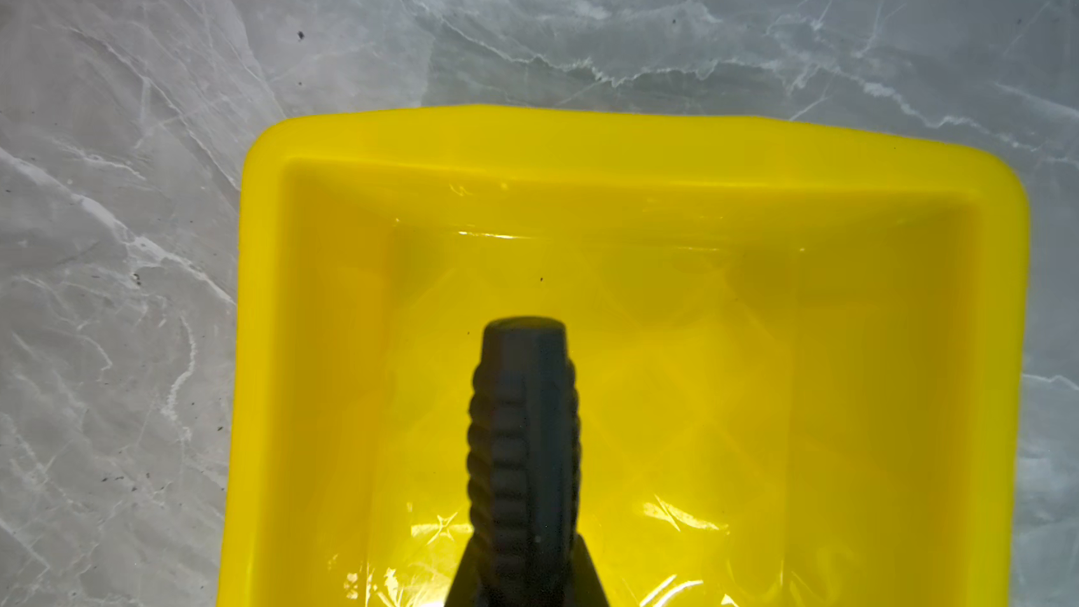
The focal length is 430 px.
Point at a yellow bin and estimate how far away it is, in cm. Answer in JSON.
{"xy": [780, 274], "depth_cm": 15.9}
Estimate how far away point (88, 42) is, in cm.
19.1
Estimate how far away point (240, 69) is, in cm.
18.5
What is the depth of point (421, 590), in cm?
16.9
